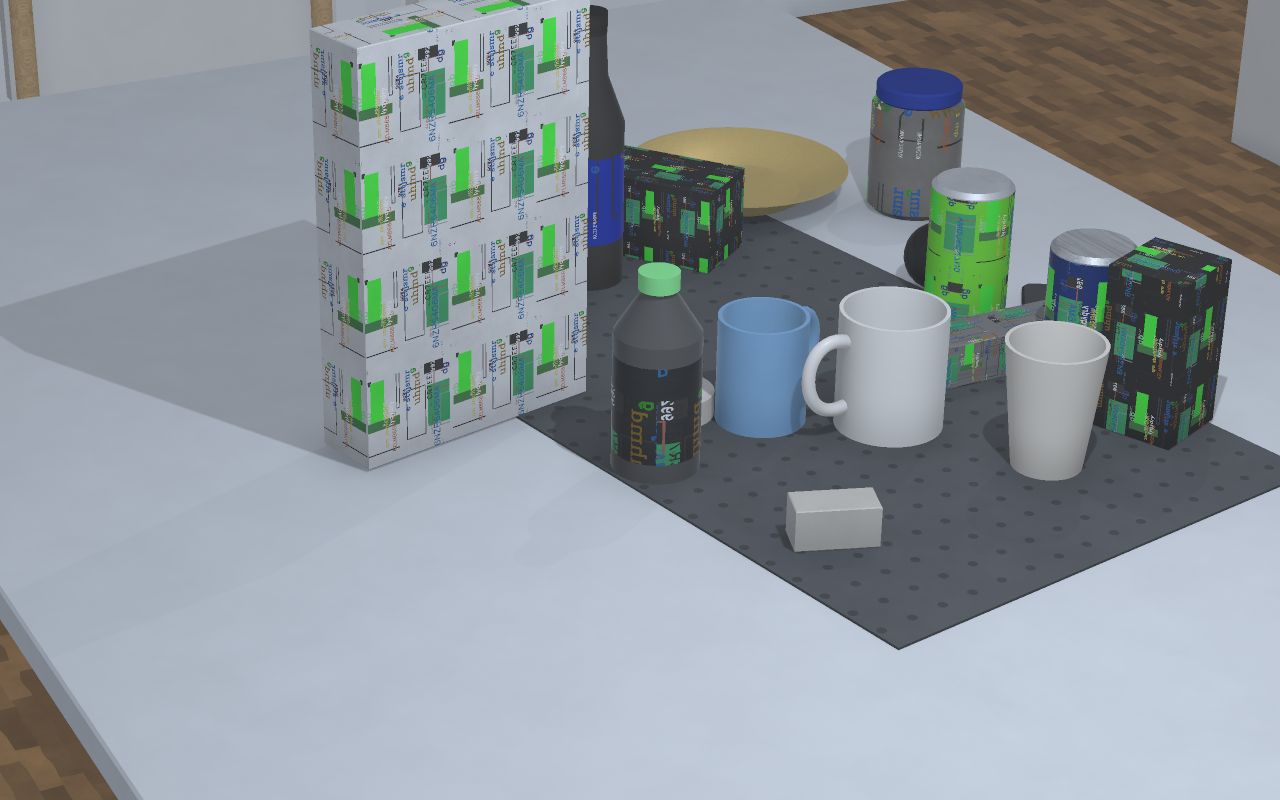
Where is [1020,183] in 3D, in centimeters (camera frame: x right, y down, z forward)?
(34.8, -19.8, 247.9)

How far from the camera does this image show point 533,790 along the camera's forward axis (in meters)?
1.589

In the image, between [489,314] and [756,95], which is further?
[756,95]

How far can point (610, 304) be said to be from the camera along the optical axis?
2.214 meters

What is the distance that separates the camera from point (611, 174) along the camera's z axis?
7.219 ft

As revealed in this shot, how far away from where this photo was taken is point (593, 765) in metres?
1.614

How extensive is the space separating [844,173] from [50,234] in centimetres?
69.8

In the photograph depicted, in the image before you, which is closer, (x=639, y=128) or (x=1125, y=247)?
(x=1125, y=247)

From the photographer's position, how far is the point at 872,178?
7.862 feet

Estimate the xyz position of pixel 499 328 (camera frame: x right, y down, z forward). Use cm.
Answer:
(-10.3, -5.2, 198.2)

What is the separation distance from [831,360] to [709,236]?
0.194m

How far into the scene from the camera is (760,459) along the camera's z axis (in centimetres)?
197.1

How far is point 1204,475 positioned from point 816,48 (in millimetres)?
977

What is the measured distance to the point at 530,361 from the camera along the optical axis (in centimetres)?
201.5

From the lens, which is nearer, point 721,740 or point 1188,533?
point 721,740

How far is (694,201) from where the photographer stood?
2.252 m

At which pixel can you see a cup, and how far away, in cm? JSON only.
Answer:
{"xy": [1052, 395], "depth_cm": 191.0}

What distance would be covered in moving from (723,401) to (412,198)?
0.947 ft
